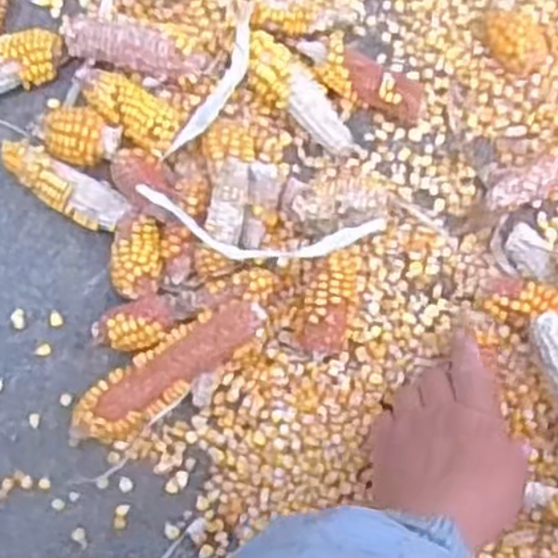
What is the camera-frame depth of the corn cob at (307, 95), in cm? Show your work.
Edge pixels: (249, 53), (356, 149)
True size parallel to the image plane ≈ 9.9 cm
Size in the image = √((356 - 249)² + (149 - 53)²) = 144 px
Focal length ≈ 880 px
Distance = focal length · true size / size in the image = 880 · 9.9 / 144 = 60.5 cm
